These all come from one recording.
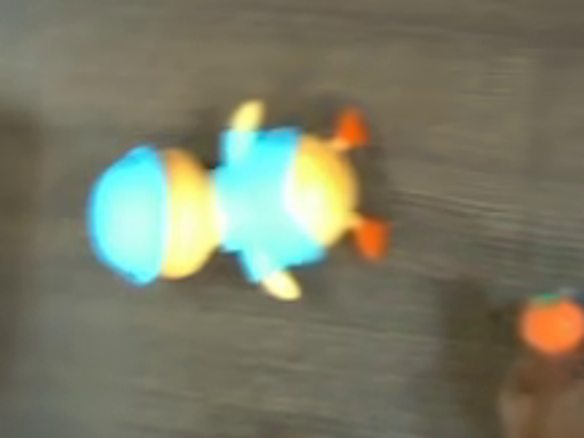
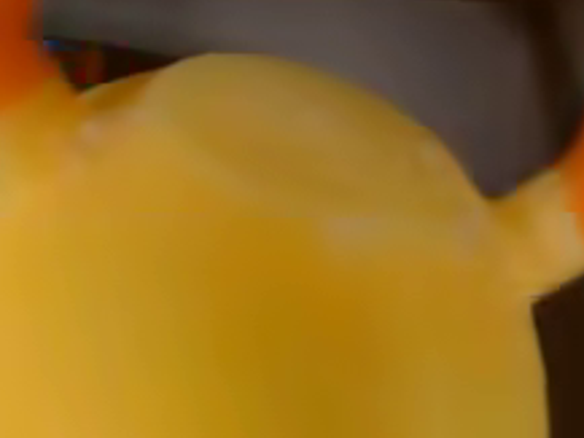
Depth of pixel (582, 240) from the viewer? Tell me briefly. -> In camera coordinates, pixel (582, 240) has a depth of 8.8 cm.
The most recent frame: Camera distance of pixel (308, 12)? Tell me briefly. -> Pixel (308, 12) appears at a camera distance of 14.5 cm.
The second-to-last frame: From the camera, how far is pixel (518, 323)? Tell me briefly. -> The depth at pixel (518, 323) is 38.1 cm.
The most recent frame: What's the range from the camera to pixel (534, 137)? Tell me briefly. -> The distance between the lens and pixel (534, 137) is 14.6 cm.
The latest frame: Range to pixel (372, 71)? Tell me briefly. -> Measured from the camera, pixel (372, 71) is 14.6 cm away.
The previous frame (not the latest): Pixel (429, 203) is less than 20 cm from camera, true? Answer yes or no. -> no
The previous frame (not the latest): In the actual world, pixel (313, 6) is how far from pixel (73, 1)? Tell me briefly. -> The estimated distance from pixel (73, 1) to pixel (313, 6) is 10.7 cm.
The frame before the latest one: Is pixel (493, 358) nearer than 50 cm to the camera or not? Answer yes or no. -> yes
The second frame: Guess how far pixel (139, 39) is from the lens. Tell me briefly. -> The z-distance from the camera to pixel (139, 39) is 14.9 cm.
